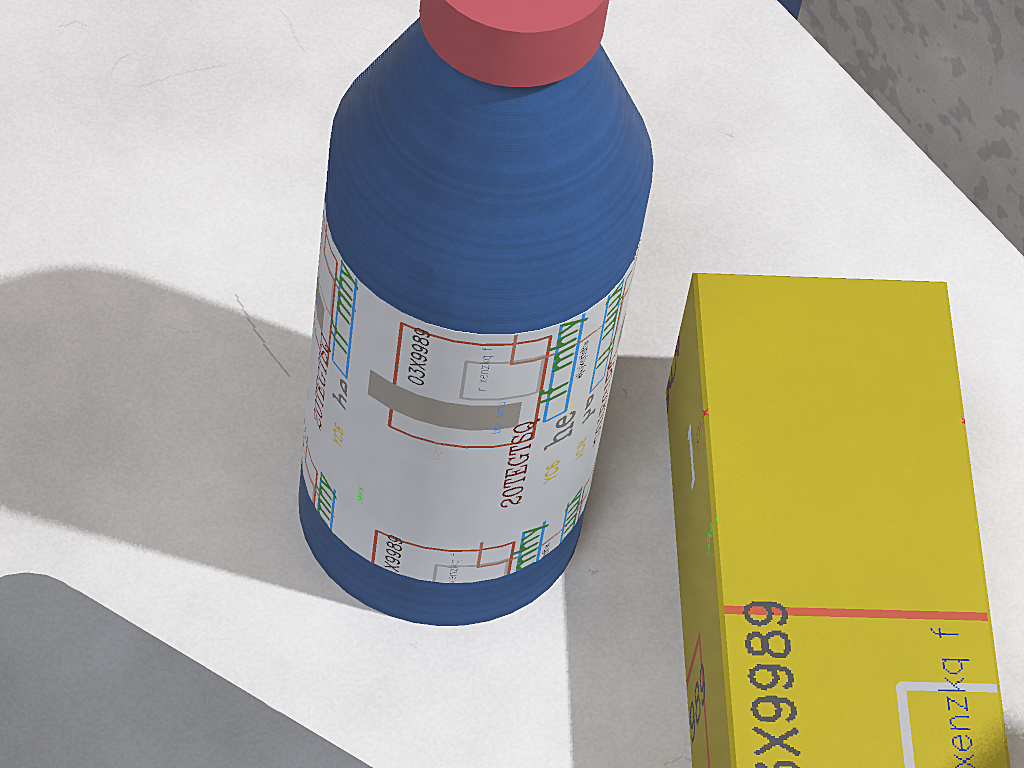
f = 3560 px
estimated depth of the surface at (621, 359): 0.71 m
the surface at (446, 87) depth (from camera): 0.57 m
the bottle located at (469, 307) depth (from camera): 0.59 m
